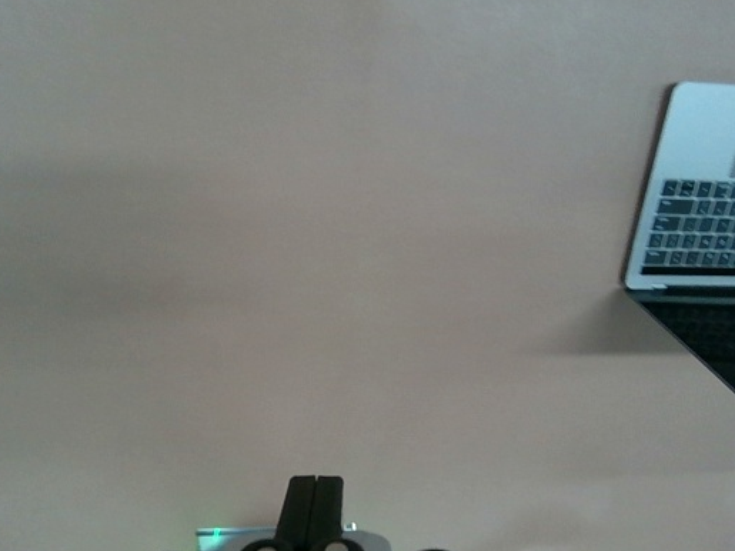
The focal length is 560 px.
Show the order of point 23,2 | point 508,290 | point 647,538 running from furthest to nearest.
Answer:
point 647,538 → point 508,290 → point 23,2

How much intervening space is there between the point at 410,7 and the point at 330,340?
329mm

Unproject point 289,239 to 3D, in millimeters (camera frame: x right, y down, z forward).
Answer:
(-78, -36, 549)

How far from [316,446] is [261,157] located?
33.4 cm

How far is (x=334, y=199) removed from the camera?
1.774 ft

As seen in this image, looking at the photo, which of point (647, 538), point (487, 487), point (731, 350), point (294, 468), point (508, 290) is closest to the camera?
point (731, 350)

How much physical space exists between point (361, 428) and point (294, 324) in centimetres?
15.5

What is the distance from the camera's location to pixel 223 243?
54.2 cm

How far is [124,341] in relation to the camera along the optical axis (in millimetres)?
566

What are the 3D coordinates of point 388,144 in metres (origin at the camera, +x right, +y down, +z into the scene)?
(0.020, -0.123, 0.529)

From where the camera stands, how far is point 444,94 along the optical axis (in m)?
0.520

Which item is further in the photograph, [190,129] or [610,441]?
[610,441]

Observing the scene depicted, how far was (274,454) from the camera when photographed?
2.085ft

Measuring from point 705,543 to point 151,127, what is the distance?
2.908 feet

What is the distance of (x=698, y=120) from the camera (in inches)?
21.71

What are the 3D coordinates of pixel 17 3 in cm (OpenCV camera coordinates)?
(-28.8, -22.4, 45.3)

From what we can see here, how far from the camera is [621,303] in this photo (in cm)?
61.9

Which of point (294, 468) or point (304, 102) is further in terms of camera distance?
point (294, 468)

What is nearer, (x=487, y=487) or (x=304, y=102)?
(x=304, y=102)

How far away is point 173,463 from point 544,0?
61.1 cm

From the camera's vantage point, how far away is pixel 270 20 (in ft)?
1.577

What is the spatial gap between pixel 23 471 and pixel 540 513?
634 mm

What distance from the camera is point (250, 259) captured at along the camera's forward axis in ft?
1.810
